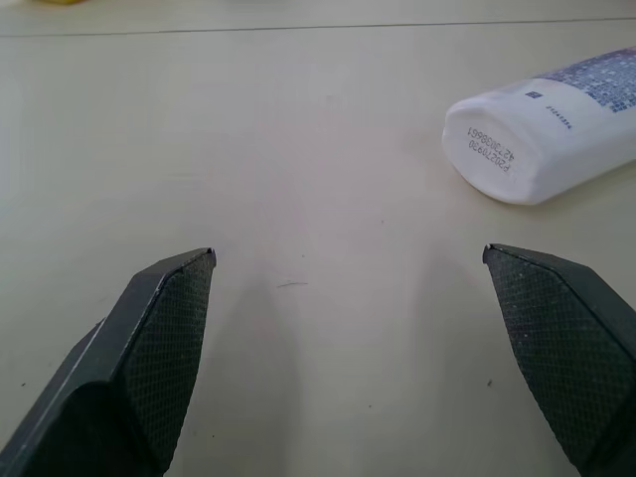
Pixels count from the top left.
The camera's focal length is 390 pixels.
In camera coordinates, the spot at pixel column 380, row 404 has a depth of 9.8 cm.
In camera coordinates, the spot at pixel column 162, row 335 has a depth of 6.8 cm.
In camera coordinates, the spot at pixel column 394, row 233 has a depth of 14.0 cm.
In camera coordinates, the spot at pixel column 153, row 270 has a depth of 7.6 cm.
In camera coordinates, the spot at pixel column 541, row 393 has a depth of 7.4 cm.
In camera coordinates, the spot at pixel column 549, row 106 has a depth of 13.7 cm.
